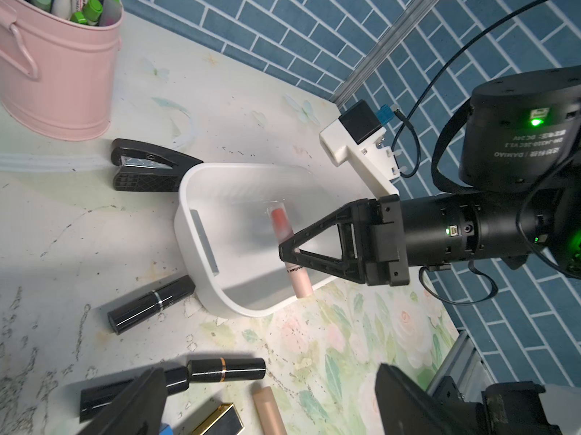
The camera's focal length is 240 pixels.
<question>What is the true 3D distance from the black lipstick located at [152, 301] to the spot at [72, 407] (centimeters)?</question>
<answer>8.5</answer>
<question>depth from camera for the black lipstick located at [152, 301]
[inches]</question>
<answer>8.2</answer>
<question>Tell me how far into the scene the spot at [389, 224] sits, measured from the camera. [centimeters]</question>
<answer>18.9</answer>
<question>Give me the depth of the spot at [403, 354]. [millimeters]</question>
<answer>446</answer>
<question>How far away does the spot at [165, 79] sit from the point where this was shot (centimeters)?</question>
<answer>37.9</answer>
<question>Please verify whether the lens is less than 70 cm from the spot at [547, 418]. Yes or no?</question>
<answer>Yes.</answer>
